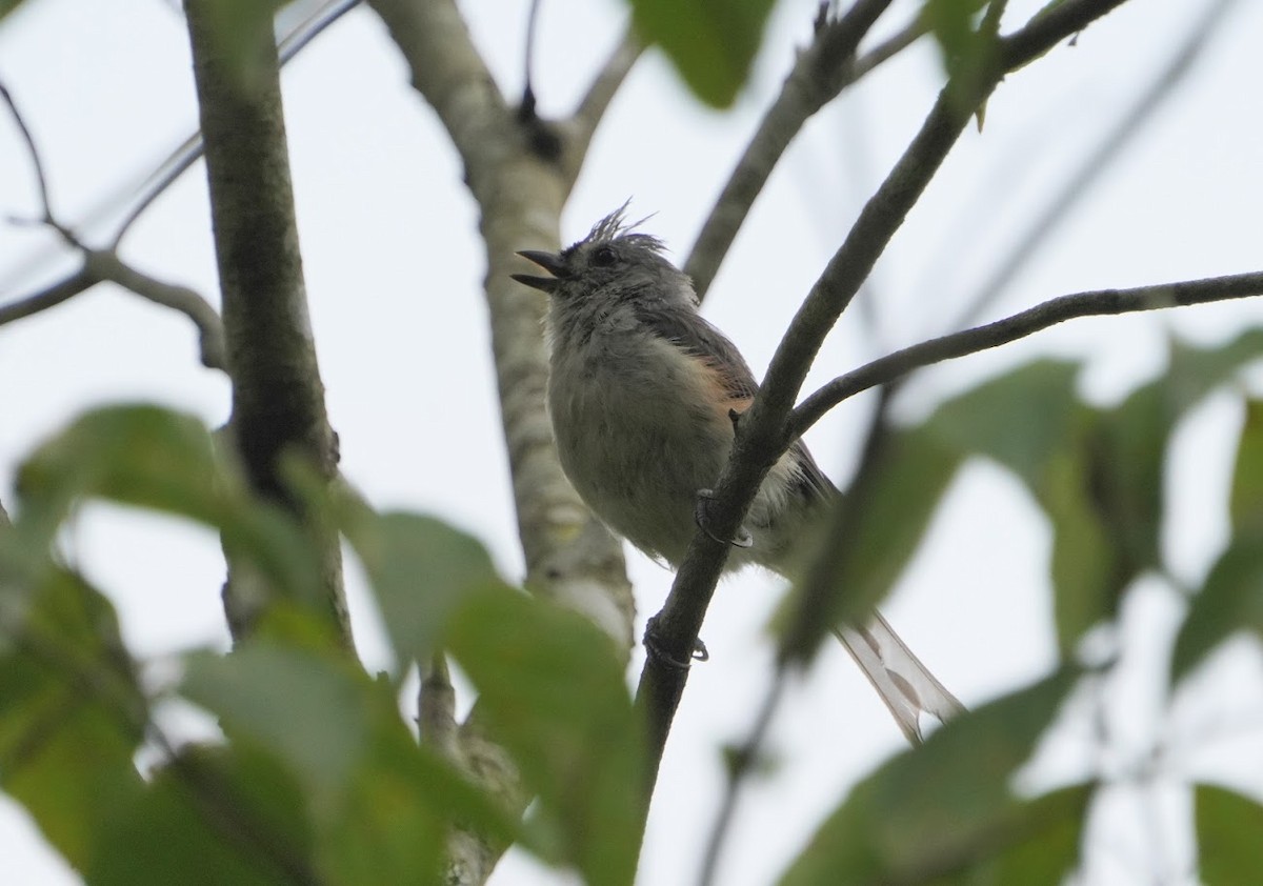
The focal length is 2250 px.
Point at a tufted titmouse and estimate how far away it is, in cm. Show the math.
Location: (680, 429)
Edges: (539, 252), (918, 736)
Size in the image = √((918 − 539)² + (736 − 252)²) = 615 px
Real size ≈ 13.5 cm
Distance = focal length × real size / size in the image = 2250 × 13.5 / 615 = 49.4 cm
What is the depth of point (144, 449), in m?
0.249
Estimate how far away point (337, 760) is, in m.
0.234
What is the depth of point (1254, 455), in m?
0.247
